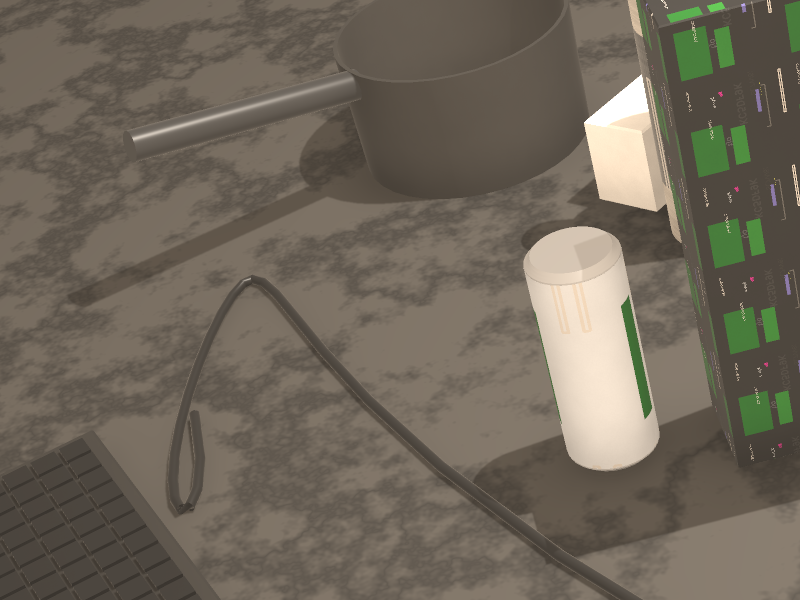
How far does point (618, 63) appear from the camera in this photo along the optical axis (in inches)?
61.67

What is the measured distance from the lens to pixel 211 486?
123.9 cm

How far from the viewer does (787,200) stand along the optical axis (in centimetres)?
105.4

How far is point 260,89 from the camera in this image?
167.2 cm

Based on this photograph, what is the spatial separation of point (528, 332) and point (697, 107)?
1.003 ft

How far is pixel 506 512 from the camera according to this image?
1144 mm

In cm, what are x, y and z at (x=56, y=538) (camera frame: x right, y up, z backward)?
(-19.8, -13.8, -120.3)

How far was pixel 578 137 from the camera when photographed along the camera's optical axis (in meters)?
1.476

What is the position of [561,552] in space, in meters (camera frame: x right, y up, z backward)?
(0.086, -0.134, -1.106)

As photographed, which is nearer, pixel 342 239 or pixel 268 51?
pixel 342 239

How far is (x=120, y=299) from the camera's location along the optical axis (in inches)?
56.95

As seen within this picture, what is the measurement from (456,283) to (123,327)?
0.232 meters

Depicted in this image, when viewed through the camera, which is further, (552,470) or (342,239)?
(342,239)

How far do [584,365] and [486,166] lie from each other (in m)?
0.346

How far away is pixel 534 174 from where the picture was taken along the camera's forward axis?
57.22 inches

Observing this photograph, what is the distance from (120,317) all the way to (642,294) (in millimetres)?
365

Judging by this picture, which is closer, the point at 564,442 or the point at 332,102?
the point at 564,442

